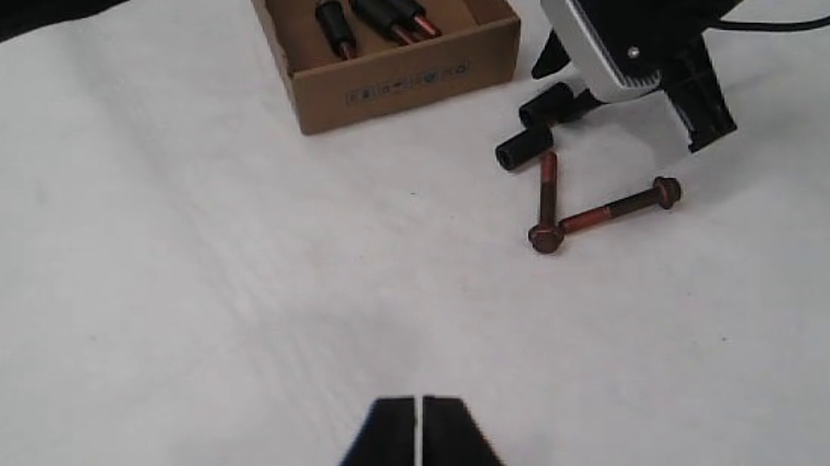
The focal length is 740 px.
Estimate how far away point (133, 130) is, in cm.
48.1
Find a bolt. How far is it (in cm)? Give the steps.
Position in the image: (663, 195)
Edges: (570, 234), (679, 186)
Apparent size = √((679 − 570)² + (234 − 186)²) = 119 px
Actual size ≈ 6.7 cm
Distance from the camera = focal length × actual size / apparent size = 740 × 6.7 / 119 = 41.7 cm
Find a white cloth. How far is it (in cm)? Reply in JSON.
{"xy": [180, 287], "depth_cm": 41.9}
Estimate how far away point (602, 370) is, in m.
0.389
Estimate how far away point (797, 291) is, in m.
0.411
